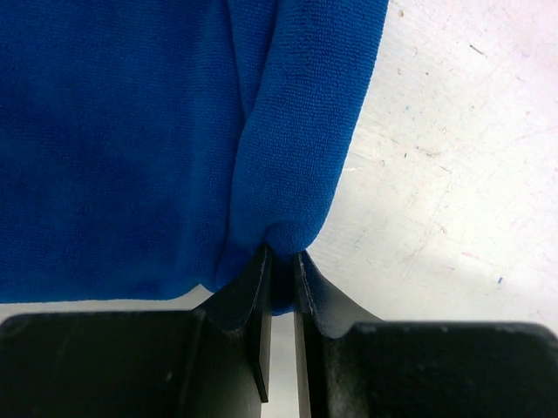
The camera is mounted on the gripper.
(1) What's nearer the camera in this picture, the spot at pixel (31, 351) or the spot at pixel (398, 43)?
Solution: the spot at pixel (31, 351)
(2) Distance from the spot at pixel (398, 43) to the spot at pixel (94, 146)?
Solution: Approximately 150 mm.
(3) The spot at pixel (534, 67) is how far from the camera?
Solution: Around 191 mm.
